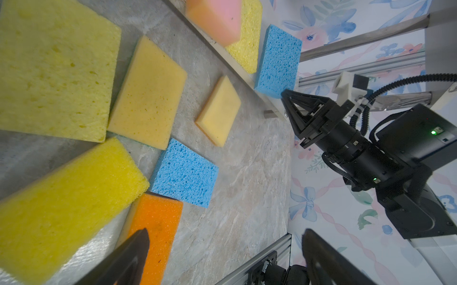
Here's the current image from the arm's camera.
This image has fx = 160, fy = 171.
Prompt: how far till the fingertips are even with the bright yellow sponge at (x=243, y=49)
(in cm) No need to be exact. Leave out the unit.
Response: 23

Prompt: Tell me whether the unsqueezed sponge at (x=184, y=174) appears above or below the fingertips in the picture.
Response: above

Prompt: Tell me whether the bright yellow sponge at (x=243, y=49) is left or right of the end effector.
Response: right

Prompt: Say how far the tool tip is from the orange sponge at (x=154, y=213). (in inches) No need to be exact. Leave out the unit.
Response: 6

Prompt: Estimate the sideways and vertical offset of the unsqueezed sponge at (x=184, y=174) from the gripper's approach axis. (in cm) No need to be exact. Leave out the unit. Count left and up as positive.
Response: 6, -6

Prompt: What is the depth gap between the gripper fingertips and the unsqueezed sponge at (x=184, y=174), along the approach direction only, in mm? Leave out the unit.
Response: 147

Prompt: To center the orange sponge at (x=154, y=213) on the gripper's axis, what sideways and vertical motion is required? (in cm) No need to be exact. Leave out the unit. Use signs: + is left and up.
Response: 9, -8

